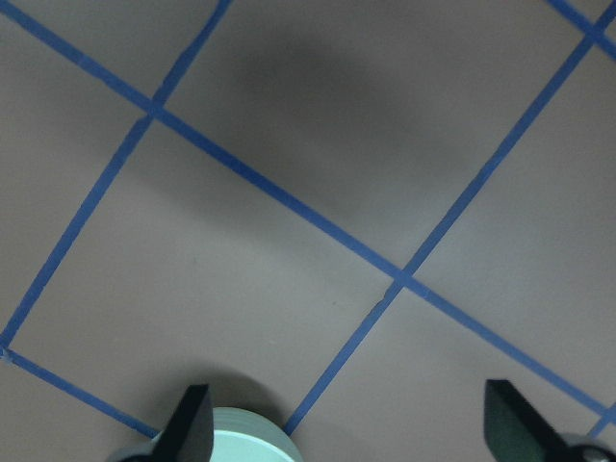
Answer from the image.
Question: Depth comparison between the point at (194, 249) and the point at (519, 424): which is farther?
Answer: point at (194, 249)

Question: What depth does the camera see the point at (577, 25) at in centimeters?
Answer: 33.2

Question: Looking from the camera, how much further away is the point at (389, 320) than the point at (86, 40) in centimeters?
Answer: 5.4

